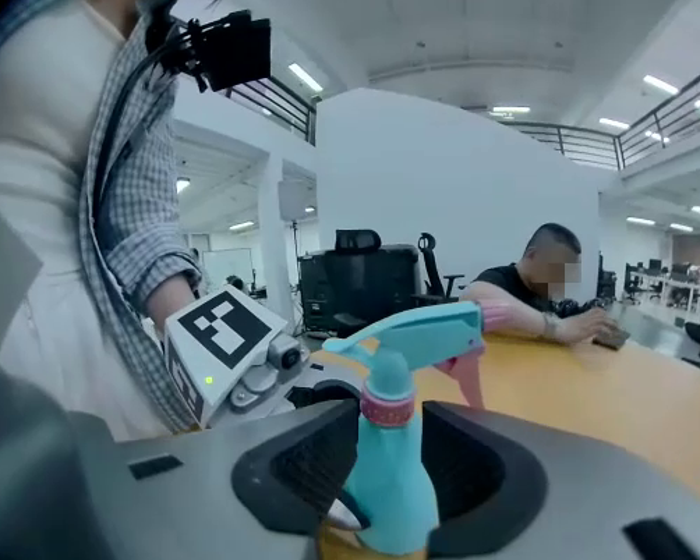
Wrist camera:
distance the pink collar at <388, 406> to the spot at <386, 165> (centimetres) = 285
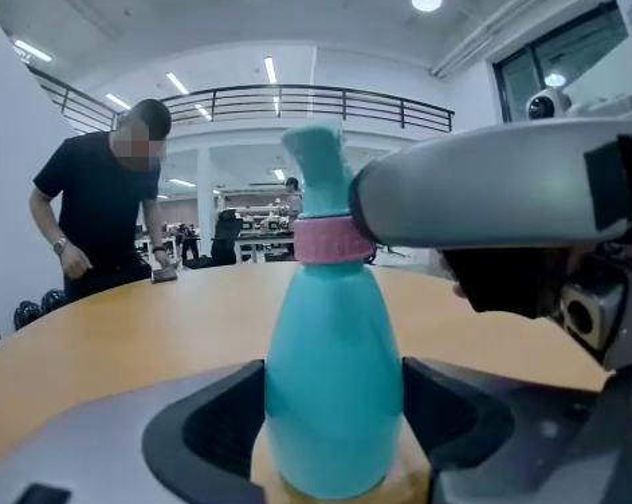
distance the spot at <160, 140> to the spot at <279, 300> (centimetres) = 84
